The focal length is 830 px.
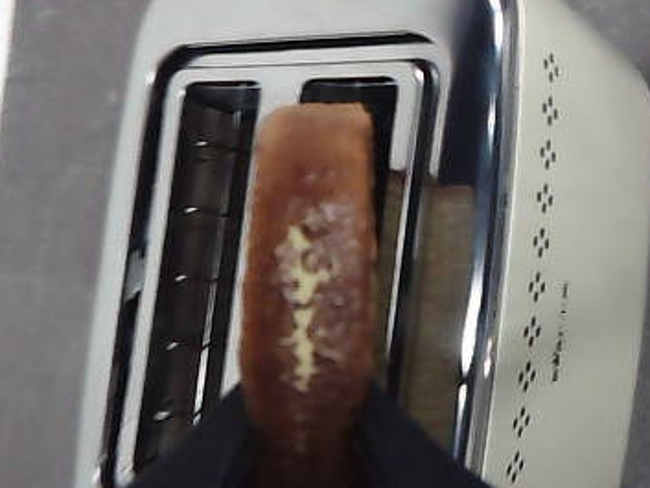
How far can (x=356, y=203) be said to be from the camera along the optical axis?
10.7cm

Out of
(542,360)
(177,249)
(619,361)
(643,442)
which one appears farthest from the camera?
(643,442)

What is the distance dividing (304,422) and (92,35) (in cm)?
56.3

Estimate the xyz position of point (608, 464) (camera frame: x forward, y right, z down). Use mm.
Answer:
(345, 114, 89)

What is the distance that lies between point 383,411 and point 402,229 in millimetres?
135

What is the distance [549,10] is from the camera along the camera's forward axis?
0.27m

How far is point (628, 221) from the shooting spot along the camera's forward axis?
336mm

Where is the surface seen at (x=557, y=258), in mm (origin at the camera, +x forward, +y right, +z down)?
(269, 74, 5)

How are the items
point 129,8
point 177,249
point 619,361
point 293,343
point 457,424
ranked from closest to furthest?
point 293,343 → point 457,424 → point 177,249 → point 619,361 → point 129,8

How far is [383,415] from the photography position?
0.11m

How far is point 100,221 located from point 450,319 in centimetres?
40.7

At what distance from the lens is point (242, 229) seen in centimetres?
33.1

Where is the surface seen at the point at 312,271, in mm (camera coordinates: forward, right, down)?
(103, -2, 3)

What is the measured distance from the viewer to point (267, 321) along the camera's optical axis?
104 millimetres

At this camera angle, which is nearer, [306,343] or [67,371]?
[306,343]

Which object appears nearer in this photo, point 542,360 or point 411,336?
point 411,336

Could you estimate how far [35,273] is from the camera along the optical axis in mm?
627

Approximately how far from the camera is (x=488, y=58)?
23.8 centimetres

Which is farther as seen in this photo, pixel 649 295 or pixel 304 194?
pixel 649 295

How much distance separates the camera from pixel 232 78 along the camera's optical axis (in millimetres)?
292

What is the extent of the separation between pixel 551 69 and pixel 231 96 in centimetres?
11.6

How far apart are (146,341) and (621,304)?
18.5cm

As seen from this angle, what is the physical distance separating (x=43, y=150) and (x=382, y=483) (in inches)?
23.23
